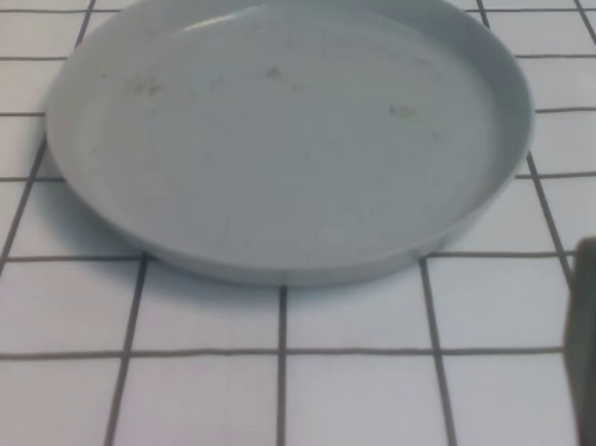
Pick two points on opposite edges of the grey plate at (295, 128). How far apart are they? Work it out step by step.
Actual size ≈ 18.9 cm
Opposite edges: (47, 127), (531, 127)
Size in the image = 531 - 47 = 484 px
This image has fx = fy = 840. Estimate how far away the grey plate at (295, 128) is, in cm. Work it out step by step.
Distance = focal length × actual size / size in the image = 840 × 18.9 / 484 = 32.8 cm
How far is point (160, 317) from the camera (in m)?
0.282
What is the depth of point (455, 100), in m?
0.368
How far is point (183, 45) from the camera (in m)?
0.399
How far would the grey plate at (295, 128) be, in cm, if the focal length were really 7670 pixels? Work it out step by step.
Distance = focal length × actual size / size in the image = 7670 × 18.9 / 484 = 299.5 cm
